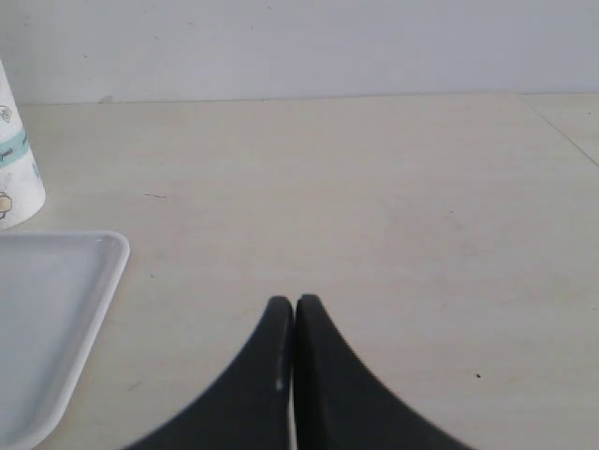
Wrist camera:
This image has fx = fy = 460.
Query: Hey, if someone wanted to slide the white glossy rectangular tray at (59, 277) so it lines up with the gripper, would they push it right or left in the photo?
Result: right
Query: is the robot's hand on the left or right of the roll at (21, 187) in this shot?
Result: right
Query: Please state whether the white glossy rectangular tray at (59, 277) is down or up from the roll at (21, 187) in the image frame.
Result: down
